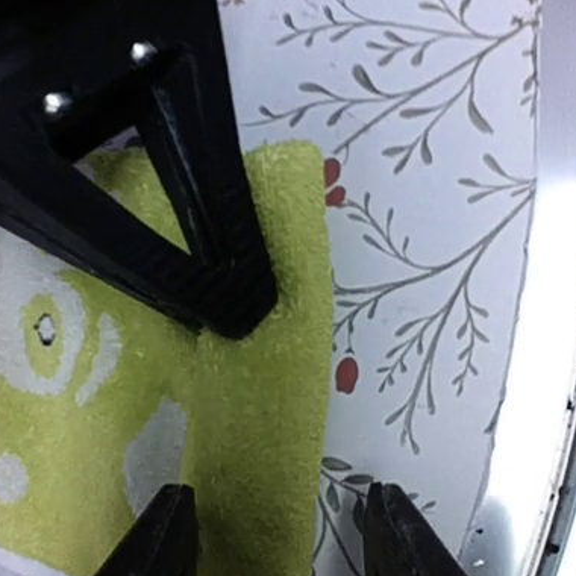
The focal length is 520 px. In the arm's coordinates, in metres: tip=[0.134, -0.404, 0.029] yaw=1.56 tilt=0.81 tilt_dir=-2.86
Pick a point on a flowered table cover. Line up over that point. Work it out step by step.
Flowered table cover: pixel (382, 6)
Where the gripper would land: (295, 498)
Offset right in the image ~ 0.029 m
Offset up in the image ~ 0.134 m
Image right, in the arm's axes = (cos(yaw), sin(yaw)) = (cos(1.56), sin(1.56)) = (0.011, 1.000)
Image up, in the arm's axes = (-sin(yaw), cos(yaw)) = (-1.000, 0.011)
Move = offset right * image right + offset up * image up = 0.029 * (0.011, 1.000) + 0.134 * (-1.000, 0.011) = (-0.134, 0.030) m
New position = tip + move = (0.134, -0.404) + (-0.134, 0.030) = (0.000, -0.374) m
Length of the move = sqrt((-0.134)**2 + 0.030**2) = 0.137 m
Lined up before moving (within 0.02 m)? 0.137 >= 0.02, so no
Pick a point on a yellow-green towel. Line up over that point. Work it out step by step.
Yellow-green towel: pixel (35, 397)
Where the gripper would land: (295, 498)
Offset right in the image ~ -0.080 m
Offset up in the image ~ 0.021 m
Image right, in the arm's axes = (cos(yaw), sin(yaw)) = (cos(1.56), sin(1.56)) = (0.011, 1.000)
Image up, in the arm's axes = (-sin(yaw), cos(yaw)) = (-1.000, 0.011)
Move = offset right * image right + offset up * image up = -0.080 * (0.011, 1.000) + 0.021 * (-1.000, 0.011) = (-0.022, -0.080) m
New position = tip + move = (0.134, -0.404) + (-0.022, -0.080) = (0.112, -0.484) m
Length of the move = sqrt((-0.022)**2 + (-0.080)**2) = 0.083 m
Lined up before moving (within 0.02 m)? 0.083 >= 0.02, so no
